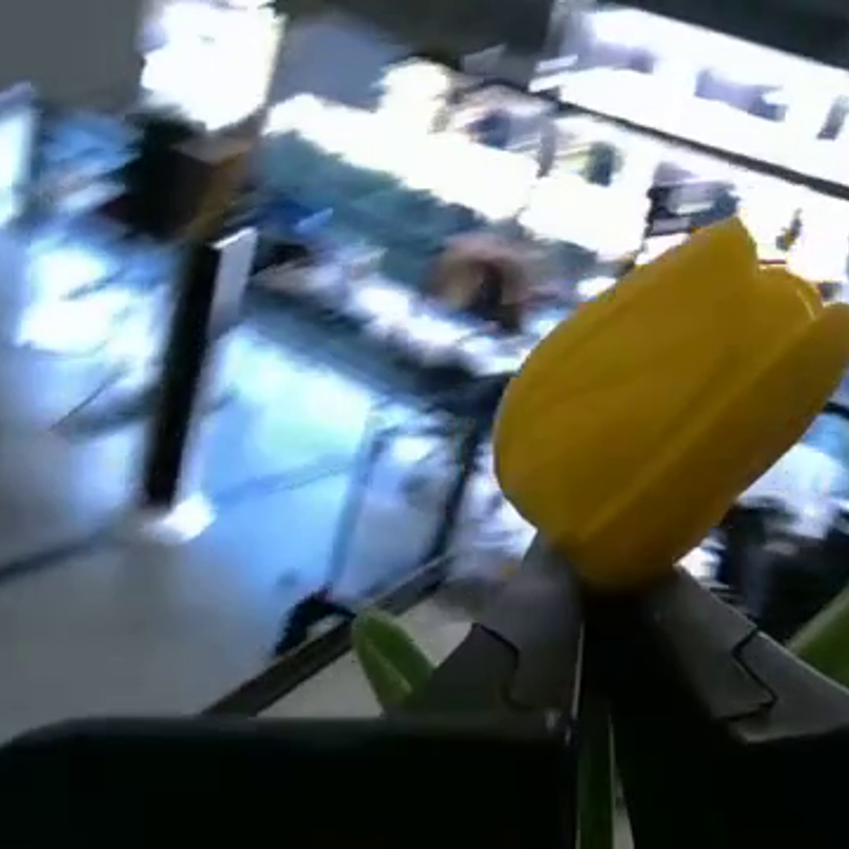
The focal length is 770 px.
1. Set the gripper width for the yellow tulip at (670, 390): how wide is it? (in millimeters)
28
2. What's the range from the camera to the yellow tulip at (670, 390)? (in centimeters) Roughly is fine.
8
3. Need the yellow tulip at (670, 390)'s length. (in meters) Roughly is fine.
0.04
